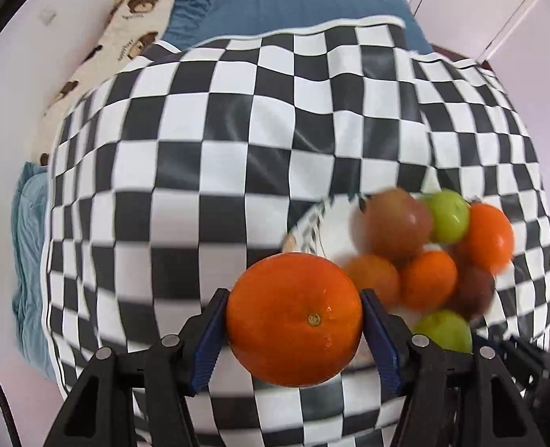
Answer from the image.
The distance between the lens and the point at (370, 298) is 9.8 centimeters.
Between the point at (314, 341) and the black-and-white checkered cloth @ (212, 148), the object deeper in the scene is the black-and-white checkered cloth @ (212, 148).
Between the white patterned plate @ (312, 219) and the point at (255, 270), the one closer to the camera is the point at (255, 270).
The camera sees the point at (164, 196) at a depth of 18.1 centimeters.
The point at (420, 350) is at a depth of 6.1 centimeters.
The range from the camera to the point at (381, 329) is 7.9 centimeters.
